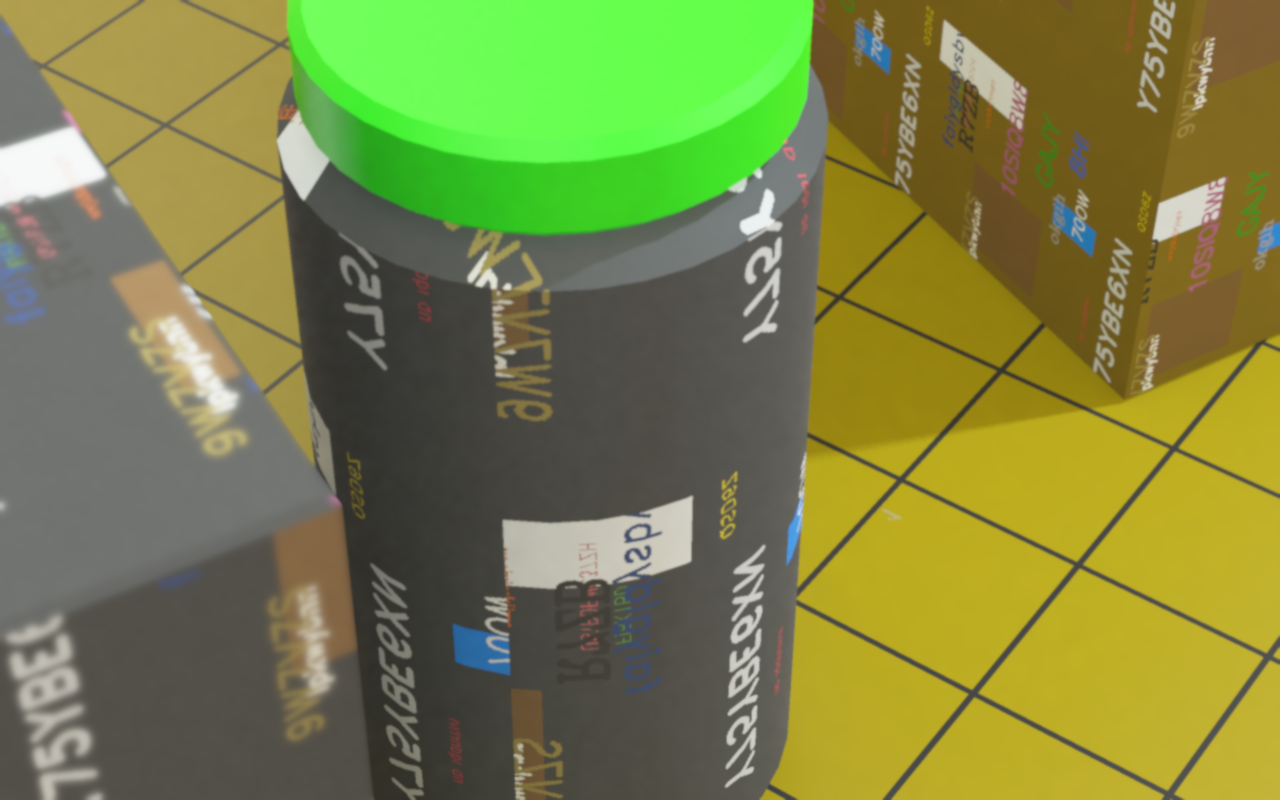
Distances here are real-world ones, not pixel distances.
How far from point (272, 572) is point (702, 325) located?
0.16 meters

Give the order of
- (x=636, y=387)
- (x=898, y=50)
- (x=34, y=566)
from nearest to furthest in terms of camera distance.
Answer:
1. (x=34, y=566)
2. (x=636, y=387)
3. (x=898, y=50)

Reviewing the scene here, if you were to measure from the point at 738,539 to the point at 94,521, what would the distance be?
195 millimetres

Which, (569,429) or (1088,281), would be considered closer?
(569,429)

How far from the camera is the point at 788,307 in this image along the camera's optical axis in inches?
13.71

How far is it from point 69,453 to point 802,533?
0.30 metres

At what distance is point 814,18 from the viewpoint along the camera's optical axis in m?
0.55

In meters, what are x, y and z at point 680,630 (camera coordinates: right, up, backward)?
(0.006, -0.033, -0.372)

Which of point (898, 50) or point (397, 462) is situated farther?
point (898, 50)

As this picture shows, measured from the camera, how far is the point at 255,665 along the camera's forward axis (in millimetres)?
188

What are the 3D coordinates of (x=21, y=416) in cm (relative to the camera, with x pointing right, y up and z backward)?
(-4.5, -0.1, -18.8)

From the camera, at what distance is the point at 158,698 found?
18.5cm

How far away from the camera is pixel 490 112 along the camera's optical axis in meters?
0.32

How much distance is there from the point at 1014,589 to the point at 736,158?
0.16 m

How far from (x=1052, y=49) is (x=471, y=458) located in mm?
181

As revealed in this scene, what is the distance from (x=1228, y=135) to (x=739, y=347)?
158 millimetres

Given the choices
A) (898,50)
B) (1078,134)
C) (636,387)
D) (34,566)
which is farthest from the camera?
(898,50)

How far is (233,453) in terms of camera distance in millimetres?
186

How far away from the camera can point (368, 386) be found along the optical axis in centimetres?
34.6

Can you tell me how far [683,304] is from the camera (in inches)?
12.99

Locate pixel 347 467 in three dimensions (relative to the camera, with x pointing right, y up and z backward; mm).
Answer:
(-41, -10, -364)

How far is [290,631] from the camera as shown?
18.8 cm

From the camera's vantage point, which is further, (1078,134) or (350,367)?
(1078,134)
